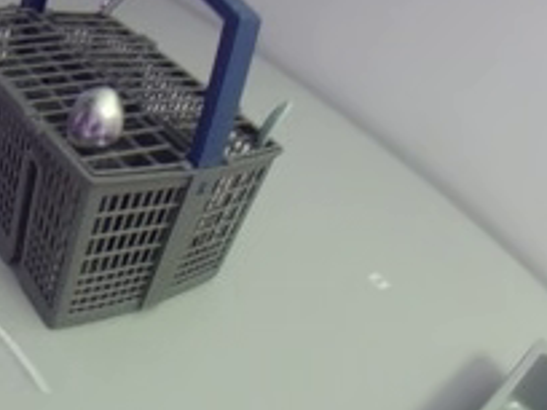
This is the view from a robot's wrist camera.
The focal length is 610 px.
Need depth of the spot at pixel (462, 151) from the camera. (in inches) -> 29.8 in.
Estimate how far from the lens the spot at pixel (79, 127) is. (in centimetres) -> 30.0 cm.
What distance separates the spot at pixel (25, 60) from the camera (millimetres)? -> 364 mm.
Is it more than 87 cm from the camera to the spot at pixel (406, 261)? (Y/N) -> N.
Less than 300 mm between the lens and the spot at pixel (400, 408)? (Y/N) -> N.
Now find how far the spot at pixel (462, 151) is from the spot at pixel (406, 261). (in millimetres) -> 230 mm.
